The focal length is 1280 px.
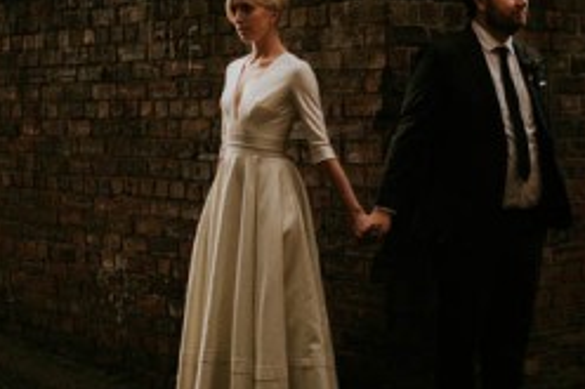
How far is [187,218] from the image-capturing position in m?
7.16

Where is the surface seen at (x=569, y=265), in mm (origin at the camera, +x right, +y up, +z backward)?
(1388, -356, -6362)

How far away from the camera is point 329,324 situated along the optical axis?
580 cm

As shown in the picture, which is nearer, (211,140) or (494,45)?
(494,45)

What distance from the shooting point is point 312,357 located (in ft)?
17.8

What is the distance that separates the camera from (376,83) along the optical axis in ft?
18.8

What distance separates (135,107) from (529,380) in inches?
112

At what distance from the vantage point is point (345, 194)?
533 centimetres

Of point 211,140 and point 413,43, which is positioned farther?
point 211,140

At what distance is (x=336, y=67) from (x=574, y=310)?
174 cm

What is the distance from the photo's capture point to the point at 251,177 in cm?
543

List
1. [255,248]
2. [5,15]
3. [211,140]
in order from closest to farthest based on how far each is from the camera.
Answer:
[255,248] → [211,140] → [5,15]

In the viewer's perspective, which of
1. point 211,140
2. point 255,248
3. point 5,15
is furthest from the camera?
point 5,15

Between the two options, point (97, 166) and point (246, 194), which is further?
point (97, 166)

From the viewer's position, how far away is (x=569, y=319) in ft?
20.9

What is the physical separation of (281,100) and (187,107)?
1.83 metres

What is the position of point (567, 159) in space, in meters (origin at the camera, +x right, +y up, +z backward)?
(1.39, 0.18, -6.39)

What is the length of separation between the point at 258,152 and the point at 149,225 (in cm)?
216

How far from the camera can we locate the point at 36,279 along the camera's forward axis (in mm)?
8591

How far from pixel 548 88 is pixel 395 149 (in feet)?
4.26

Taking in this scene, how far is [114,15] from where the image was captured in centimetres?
768

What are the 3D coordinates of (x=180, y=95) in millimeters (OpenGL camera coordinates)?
(-622, 554, -7181)

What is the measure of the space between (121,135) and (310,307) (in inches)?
105
